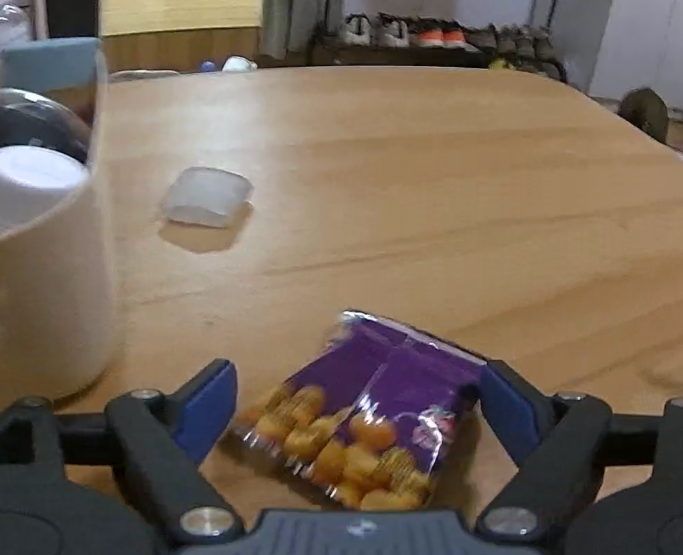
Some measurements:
camera-to-spot at pixel (320, 251) distance (m): 0.23
nearer of the spot at pixel (569, 46) and the spot at pixel (257, 141): spot at pixel (257, 141)
the spot at pixel (324, 326) z distance from camera (m): 0.19
the spot at pixel (379, 223) distance from lens (m): 0.25
depth at the spot at pixel (377, 56) (m): 1.91
the spot at pixel (295, 36) depth estimate (m): 1.83
